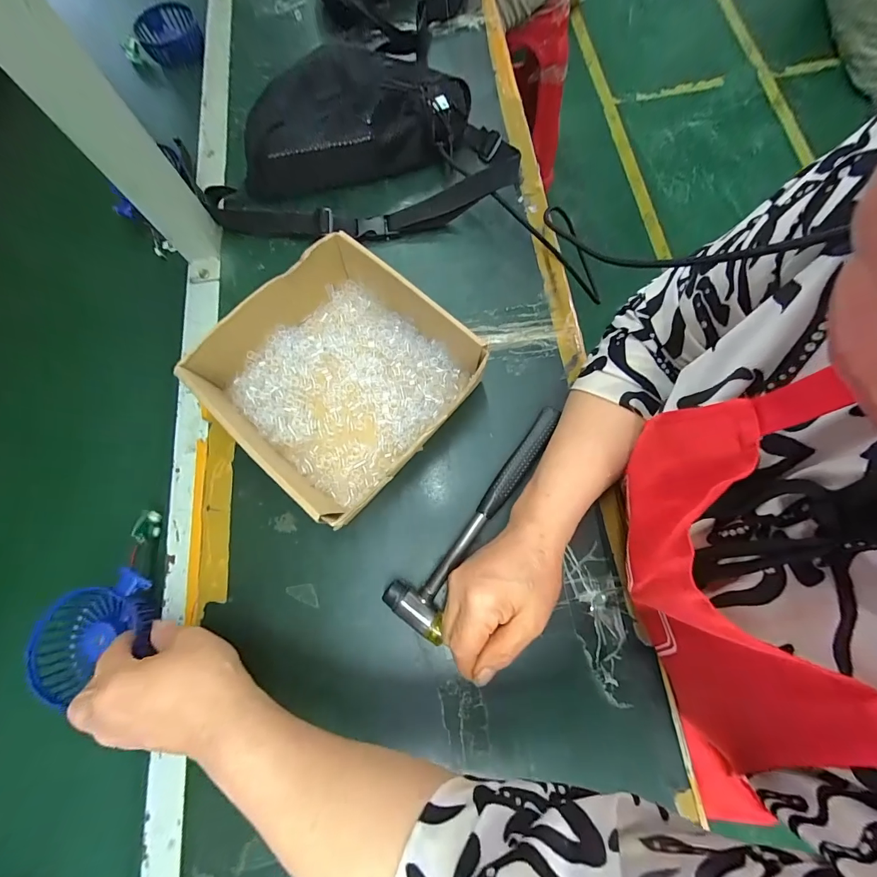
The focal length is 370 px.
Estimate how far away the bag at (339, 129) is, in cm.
42.3
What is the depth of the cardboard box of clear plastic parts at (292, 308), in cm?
35.7
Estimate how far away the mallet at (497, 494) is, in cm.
34.5
